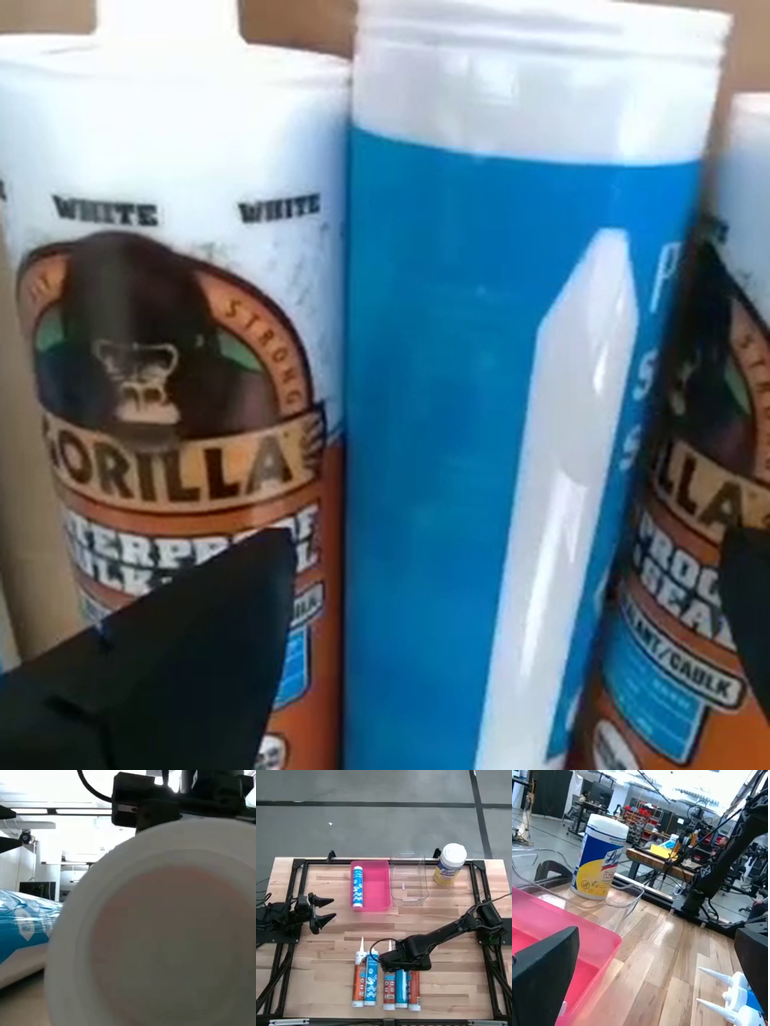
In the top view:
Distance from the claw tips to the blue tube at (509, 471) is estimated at 1.3 centimeters.
